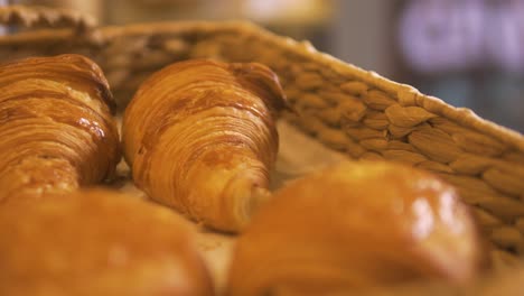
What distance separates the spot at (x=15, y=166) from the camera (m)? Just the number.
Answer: 0.515
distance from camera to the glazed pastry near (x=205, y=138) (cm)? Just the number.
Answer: 54.0
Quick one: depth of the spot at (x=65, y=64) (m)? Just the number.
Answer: 0.585
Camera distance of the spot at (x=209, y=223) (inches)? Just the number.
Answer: 20.7
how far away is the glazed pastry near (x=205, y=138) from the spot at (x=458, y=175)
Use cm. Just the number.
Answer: 13.1
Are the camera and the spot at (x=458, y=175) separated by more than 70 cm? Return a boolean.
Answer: False
